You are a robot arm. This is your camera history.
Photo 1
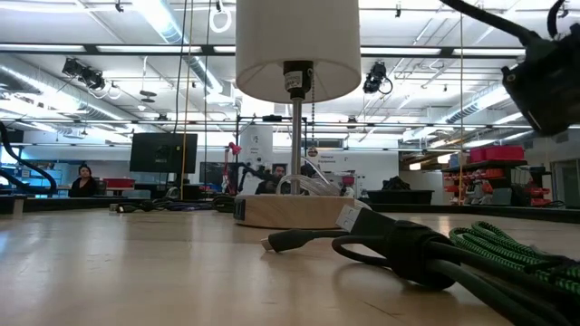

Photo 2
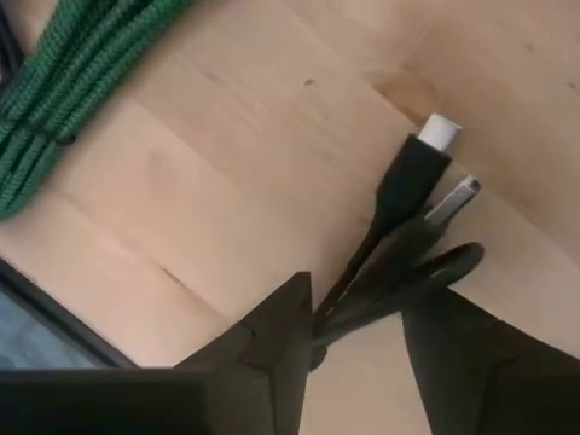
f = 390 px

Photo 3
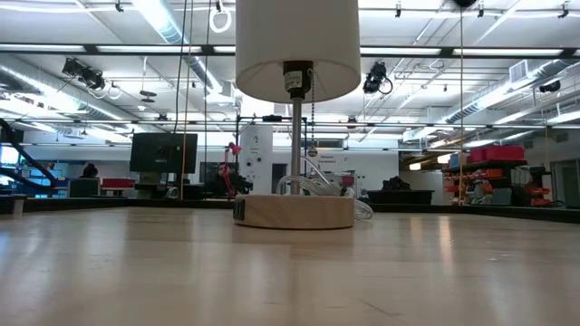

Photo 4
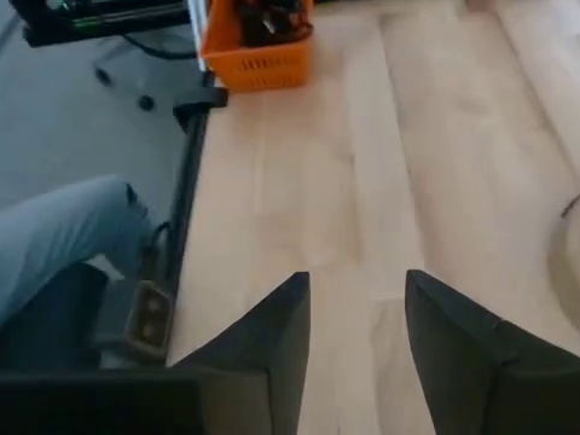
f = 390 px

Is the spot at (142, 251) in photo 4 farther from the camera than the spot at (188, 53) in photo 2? yes
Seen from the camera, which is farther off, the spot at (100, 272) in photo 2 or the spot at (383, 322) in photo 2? spot at (100, 272) in photo 2
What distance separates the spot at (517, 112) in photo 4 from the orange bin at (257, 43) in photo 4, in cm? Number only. 26.7
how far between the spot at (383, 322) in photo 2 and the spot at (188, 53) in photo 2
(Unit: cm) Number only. 9.2
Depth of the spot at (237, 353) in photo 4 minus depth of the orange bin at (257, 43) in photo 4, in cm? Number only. -34.8
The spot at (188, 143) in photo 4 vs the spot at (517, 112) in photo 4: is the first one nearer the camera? no
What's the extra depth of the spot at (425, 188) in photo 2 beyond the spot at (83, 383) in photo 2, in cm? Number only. 5.4
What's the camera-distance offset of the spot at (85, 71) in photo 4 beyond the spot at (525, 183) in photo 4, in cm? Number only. 180.3
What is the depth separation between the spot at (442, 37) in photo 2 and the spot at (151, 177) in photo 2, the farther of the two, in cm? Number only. 4.2
